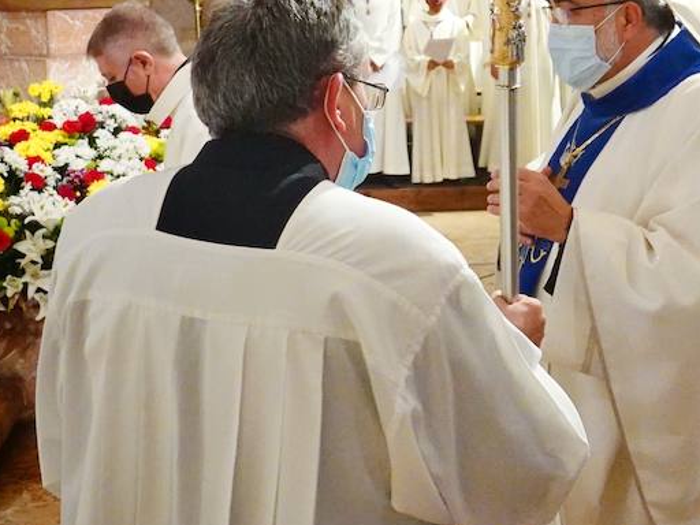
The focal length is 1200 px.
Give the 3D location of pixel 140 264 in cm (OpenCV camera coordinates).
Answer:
(-28, 0, 165)

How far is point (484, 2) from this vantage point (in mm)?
9598

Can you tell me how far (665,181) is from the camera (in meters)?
2.41

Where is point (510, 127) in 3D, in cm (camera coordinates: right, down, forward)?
(28, -23, 206)

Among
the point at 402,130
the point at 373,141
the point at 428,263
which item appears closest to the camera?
the point at 428,263

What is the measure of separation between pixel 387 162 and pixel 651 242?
721 cm

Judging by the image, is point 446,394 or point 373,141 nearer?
point 446,394

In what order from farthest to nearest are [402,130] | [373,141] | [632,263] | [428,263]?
1. [402,130]
2. [632,263]
3. [373,141]
4. [428,263]

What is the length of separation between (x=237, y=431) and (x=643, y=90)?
1.29 m

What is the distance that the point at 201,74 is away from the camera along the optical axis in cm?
160

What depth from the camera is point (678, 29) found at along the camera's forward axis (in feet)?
8.39

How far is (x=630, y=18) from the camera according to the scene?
2.52 m

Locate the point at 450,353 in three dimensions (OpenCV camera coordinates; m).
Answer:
(0.13, 0.11, 1.56)

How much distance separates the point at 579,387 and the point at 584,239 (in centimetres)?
31

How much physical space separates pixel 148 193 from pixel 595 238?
1006mm

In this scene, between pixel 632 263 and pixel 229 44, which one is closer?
pixel 229 44

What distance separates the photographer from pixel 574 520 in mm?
2486

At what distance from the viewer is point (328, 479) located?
1.65 meters

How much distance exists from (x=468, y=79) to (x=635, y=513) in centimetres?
720

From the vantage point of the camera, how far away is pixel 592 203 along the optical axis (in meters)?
2.54

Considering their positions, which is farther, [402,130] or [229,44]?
[402,130]

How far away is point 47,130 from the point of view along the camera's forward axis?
4855mm

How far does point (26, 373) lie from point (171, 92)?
5.13 feet
